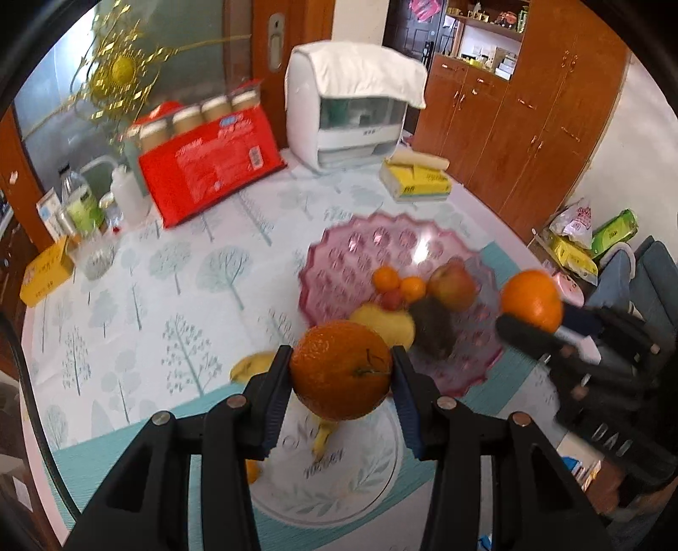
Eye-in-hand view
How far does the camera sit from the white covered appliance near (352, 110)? ~44.7 cm
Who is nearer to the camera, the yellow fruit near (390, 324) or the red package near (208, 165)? the yellow fruit
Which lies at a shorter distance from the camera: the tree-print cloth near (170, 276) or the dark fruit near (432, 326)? the dark fruit
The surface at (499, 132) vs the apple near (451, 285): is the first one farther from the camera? yes
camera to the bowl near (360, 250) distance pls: ~37.6 cm
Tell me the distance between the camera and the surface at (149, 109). ~35.8 cm
